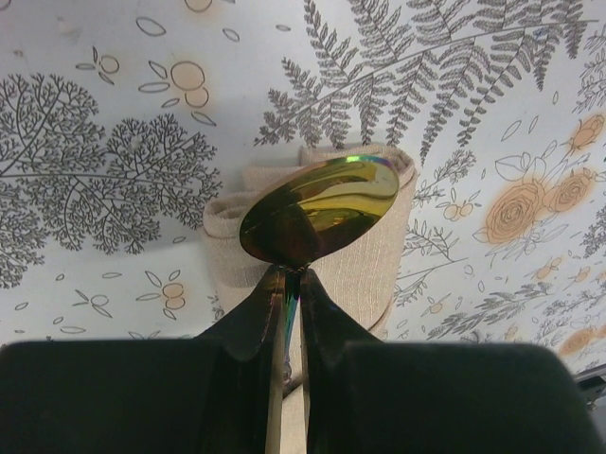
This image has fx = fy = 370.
(1) what depth is the spot at (x=436, y=160) at
Give it in centimetres.
Solution: 18.1
(2) If I'm looking through this camera, how far away is the spot at (x=535, y=248), in centimetres?
Solution: 24.6
(3) Does the camera see the spot at (x=217, y=297) from a shorter distance than the spot at (x=113, y=124)? (yes/no)
Solution: No
(4) What's the length of the vector from the spot at (x=436, y=160) to the spot at (x=394, y=239), in centimetres?
Solution: 4.9
(5) Work out how far the spot at (x=183, y=134) is from the spot at (x=535, y=248). Give it in centimetres.
Solution: 23.4
(6) In this image, is the spot at (x=59, y=218) over 18 cm away from the camera? (yes/no)
Solution: No
(7) Which one is deeper in the image, the spot at (x=394, y=239) or the spot at (x=183, y=134)?
Solution: spot at (x=394, y=239)
(8) What is the Euclidean distance between the spot at (x=217, y=297) and the spot at (x=113, y=124), in centimetres?
Solution: 9.3
